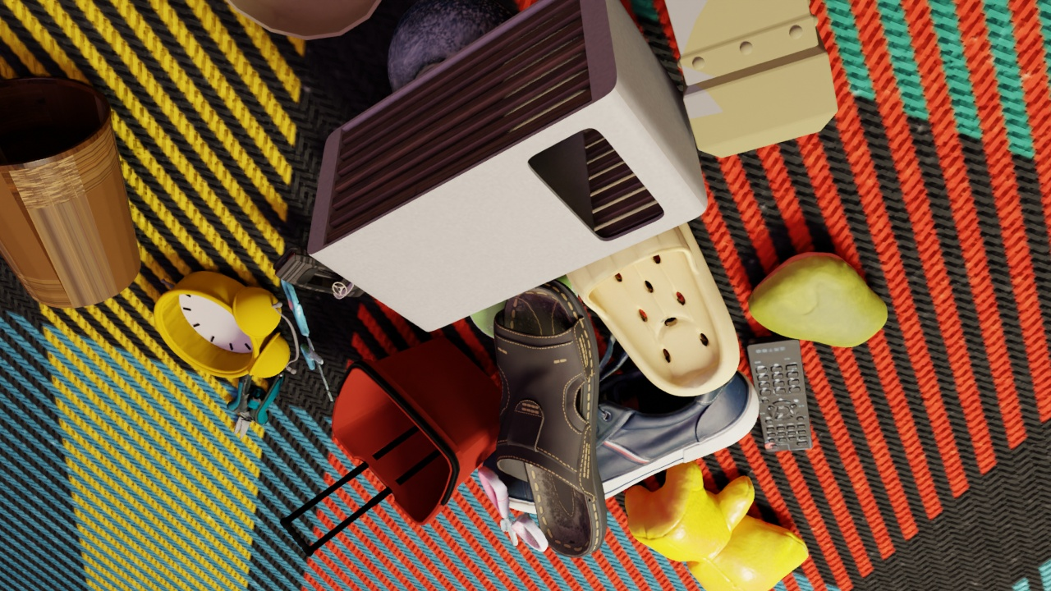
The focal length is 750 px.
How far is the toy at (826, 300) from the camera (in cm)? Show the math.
Opposite edges: (748, 308), (887, 308)
True size across the line of sight ~ 11.6 cm
Size in pixels = 887 - 748 = 139 px
Depth = focal length * true size / size in pixels = 750 * 11.6 / 139 = 62.6 cm
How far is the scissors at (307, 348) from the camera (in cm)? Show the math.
Opposite edges: (282, 279), (329, 401)
True size across the line of sight ~ 12.9 cm
Size in pixels = sqrt((329 - 282)**2 + (401 - 279)**2) = 131 px
Depth = focal length * true size / size in pixels = 750 * 12.9 / 131 = 73.9 cm
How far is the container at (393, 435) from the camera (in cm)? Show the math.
Opposite edges: (467, 357), (300, 545)
True size across the line of sight ~ 23.3 cm
Size in pixels = sqrt((467 - 300)**2 + (545 - 357)**2) = 251 px
Depth = focal length * true size / size in pixels = 750 * 23.3 / 251 = 69.6 cm
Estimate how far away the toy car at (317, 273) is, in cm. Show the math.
Opposite edges: (289, 249), (359, 296)
True size across the line of sight ~ 7.8 cm
Size in pixels = sqrt((359 - 289)**2 + (296 - 249)**2) = 84 px
Depth = focal length * true size / size in pixels = 750 * 7.8 / 84 = 69.6 cm
